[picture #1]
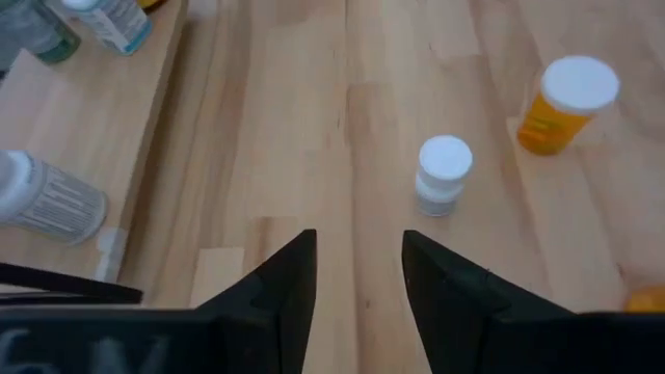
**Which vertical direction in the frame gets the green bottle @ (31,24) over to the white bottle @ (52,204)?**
Down

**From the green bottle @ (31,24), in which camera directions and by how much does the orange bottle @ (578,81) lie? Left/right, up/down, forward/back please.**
463 millimeters right; 89 millimeters down; 102 millimeters back

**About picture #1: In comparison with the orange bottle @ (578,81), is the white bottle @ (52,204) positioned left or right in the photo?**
Left

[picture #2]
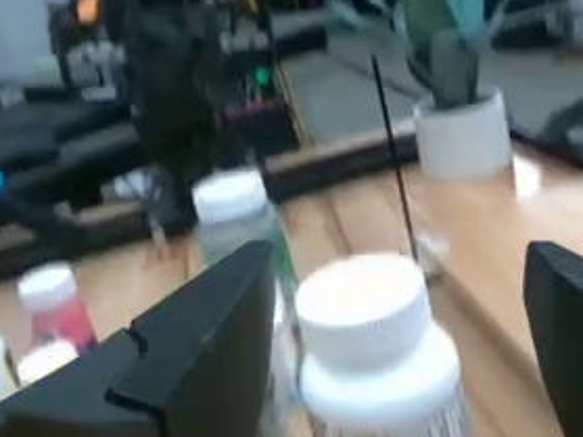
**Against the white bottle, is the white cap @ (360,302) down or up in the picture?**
Up

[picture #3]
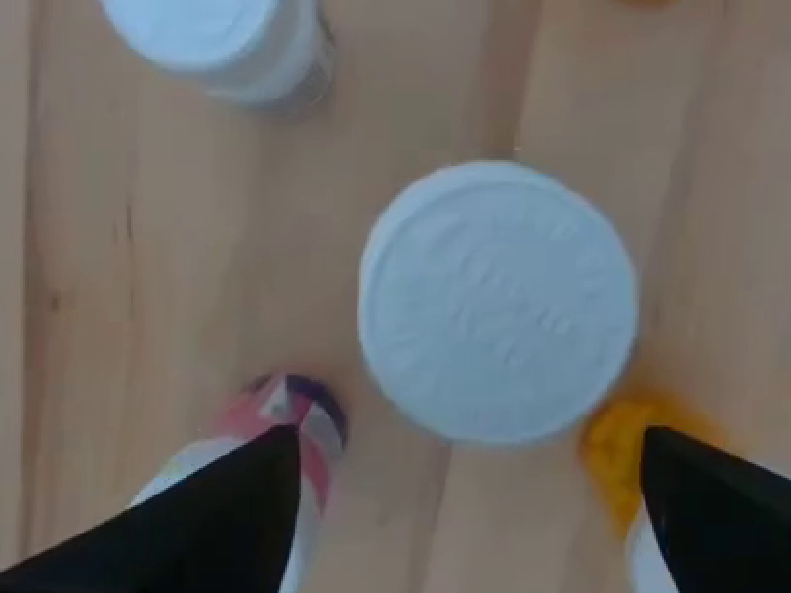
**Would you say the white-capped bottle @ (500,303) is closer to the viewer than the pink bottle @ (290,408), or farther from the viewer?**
Closer

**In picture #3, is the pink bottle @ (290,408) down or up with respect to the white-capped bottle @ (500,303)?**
Down

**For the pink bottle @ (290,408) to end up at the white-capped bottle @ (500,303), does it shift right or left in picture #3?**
Right

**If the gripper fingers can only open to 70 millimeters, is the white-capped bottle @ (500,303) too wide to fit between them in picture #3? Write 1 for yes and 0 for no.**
0

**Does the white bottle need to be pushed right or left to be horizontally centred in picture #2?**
Left

